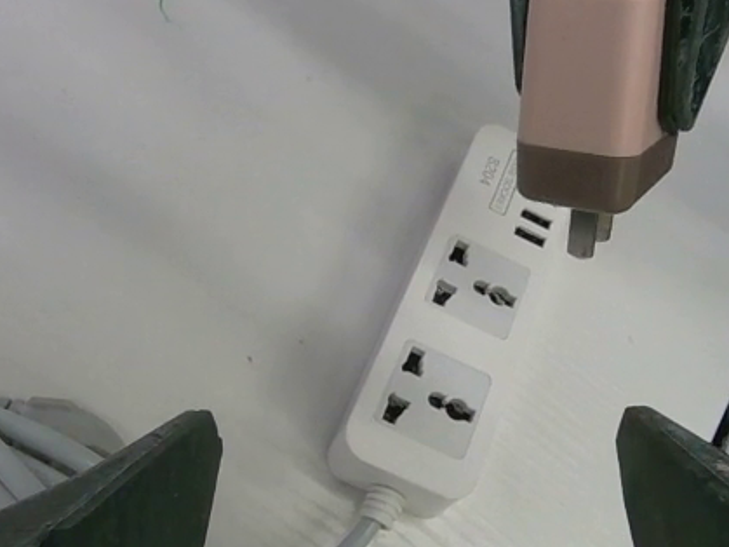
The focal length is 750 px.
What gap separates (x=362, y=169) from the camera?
332mm

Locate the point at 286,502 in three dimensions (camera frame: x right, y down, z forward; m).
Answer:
(-0.027, 0.080, 0.260)

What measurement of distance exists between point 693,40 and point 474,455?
152mm

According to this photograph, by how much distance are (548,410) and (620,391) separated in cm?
3.5

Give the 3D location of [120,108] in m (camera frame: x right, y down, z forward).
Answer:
(-0.099, -0.066, 0.322)

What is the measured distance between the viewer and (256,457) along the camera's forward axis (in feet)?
0.871

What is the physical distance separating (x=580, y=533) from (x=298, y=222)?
0.166 metres

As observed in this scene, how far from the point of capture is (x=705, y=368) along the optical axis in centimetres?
32.0

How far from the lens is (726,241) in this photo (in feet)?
1.169

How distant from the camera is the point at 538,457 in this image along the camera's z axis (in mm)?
285

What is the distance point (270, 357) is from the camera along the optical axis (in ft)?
0.930

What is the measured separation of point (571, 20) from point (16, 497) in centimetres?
18.1

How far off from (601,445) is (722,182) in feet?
0.546

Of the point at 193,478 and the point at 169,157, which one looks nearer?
the point at 193,478

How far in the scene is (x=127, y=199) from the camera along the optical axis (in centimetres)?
30.3

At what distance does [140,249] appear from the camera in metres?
0.294

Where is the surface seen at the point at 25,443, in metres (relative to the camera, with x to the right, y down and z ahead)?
(-0.096, 0.048, 0.218)

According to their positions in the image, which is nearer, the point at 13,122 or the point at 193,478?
the point at 193,478

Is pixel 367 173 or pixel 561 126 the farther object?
pixel 367 173

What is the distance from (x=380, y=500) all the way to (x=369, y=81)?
19.6 cm

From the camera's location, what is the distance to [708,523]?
0.095 m

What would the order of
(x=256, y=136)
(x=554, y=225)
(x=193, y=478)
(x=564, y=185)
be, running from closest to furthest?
(x=193, y=478), (x=564, y=185), (x=554, y=225), (x=256, y=136)

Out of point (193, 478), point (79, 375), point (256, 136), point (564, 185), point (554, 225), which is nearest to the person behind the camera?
point (193, 478)
